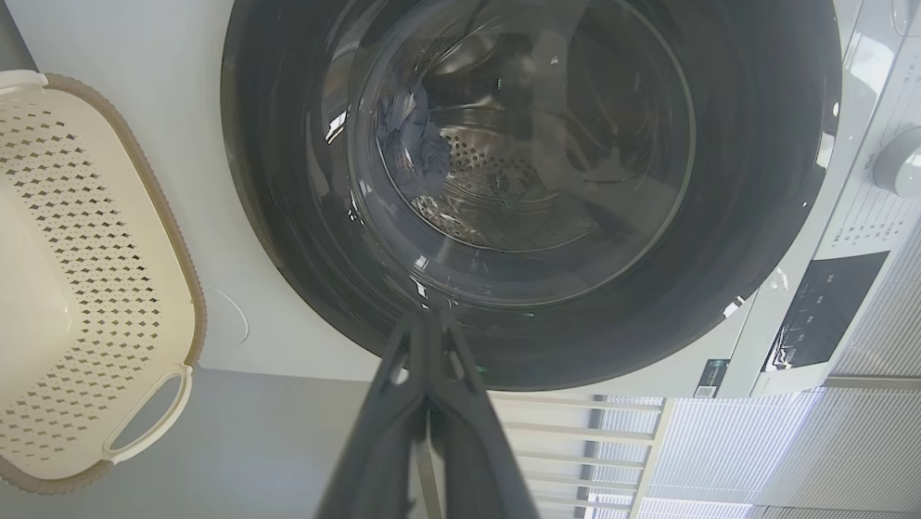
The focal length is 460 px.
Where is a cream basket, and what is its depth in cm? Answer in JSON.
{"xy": [25, 301], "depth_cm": 41.5}
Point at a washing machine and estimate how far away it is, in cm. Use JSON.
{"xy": [536, 124], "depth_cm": 40.8}
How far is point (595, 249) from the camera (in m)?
0.431
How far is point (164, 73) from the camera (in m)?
0.381
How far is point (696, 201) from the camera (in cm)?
37.3
